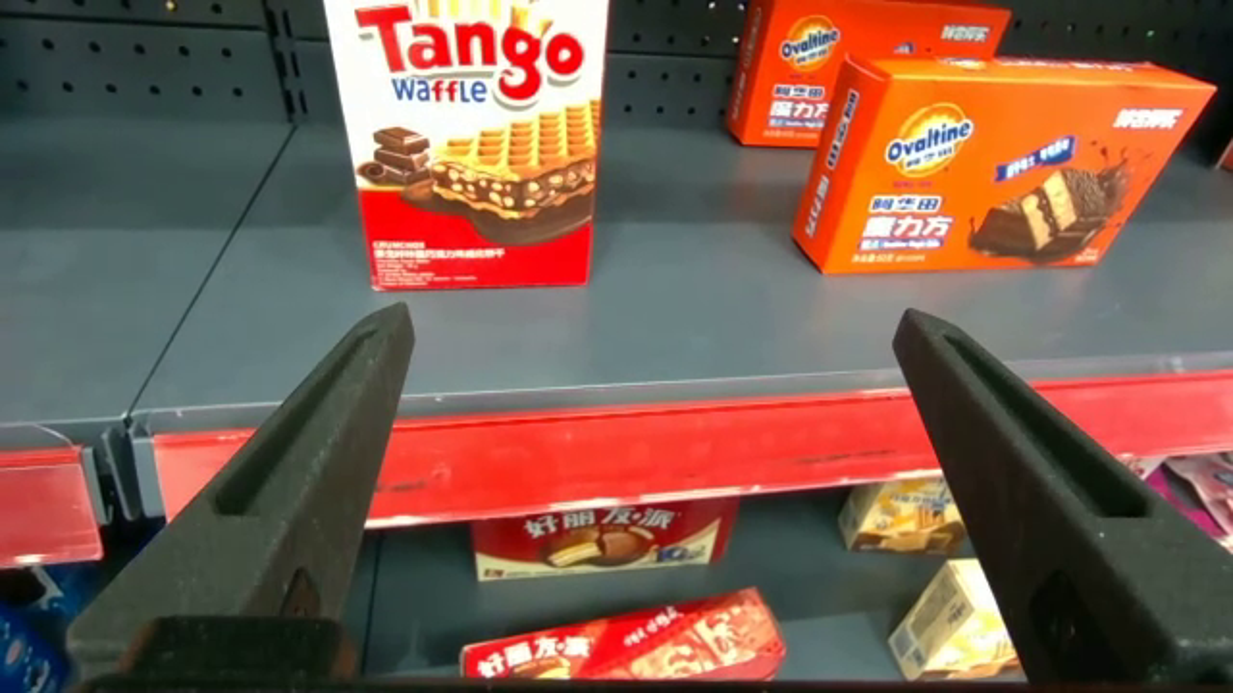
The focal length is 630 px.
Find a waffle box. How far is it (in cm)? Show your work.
Position in the image: (469, 133)
Endpoints: (349, 145), (600, 145)
Size in pixels = 600 - 349 = 251 px
True size ≈ 10.6 cm
Distance = focal length * true size / size in pixels = 630 * 10.6 / 251 = 26.6 cm
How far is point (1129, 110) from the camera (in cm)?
31.5
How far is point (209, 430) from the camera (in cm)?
22.6
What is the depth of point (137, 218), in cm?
32.6
